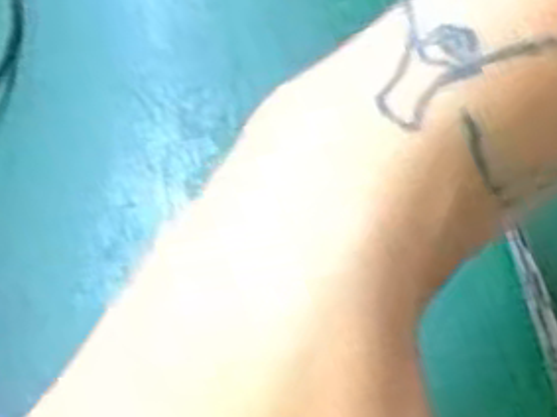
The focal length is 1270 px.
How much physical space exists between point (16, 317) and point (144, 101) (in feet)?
0.296

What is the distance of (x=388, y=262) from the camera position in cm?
21.9

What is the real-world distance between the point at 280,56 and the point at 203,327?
0.206 meters

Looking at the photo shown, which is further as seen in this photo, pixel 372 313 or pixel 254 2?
pixel 254 2

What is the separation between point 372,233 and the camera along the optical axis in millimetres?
219

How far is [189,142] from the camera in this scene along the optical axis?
38.7 centimetres

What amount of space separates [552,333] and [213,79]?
142mm

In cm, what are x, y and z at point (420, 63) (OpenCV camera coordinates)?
(2.6, -2.7, 23.4)

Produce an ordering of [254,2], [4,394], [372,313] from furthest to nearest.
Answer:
1. [254,2]
2. [4,394]
3. [372,313]

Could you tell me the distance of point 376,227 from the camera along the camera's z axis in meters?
0.219

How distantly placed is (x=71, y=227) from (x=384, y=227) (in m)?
0.163

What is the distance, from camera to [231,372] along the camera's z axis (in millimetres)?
209

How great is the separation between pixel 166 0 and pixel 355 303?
245mm

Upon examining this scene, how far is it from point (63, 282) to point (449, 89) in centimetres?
15.4

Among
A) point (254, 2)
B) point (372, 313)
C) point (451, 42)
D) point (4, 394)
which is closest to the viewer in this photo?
point (372, 313)

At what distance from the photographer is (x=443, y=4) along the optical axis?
0.814 feet

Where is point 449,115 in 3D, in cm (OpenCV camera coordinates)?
(3.1, -1.7, 22.8)

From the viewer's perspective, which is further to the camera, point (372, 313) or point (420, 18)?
point (420, 18)

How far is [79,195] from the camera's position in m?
0.371

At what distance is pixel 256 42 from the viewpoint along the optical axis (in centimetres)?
41.9

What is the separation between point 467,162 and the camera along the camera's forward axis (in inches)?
9.05

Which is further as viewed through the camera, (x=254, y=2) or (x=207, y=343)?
(x=254, y=2)

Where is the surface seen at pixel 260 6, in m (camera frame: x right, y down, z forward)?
(-0.006, -0.070, 0.438)
